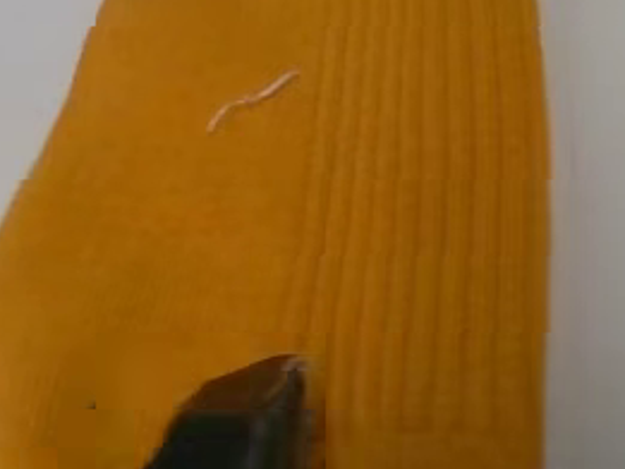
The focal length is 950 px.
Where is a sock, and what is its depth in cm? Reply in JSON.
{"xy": [293, 163], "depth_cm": 11.7}
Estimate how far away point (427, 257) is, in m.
0.10
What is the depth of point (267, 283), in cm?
10.9
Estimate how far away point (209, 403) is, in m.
0.09
